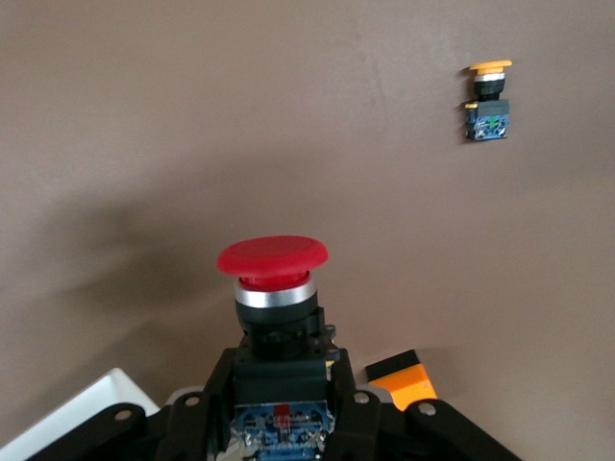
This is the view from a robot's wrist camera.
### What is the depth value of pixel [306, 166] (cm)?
42.2

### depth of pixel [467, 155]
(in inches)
16.5

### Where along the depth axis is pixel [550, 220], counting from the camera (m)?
0.439

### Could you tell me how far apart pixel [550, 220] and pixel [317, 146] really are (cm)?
29.1

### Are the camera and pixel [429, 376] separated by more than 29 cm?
yes

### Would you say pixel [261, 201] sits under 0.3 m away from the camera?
no

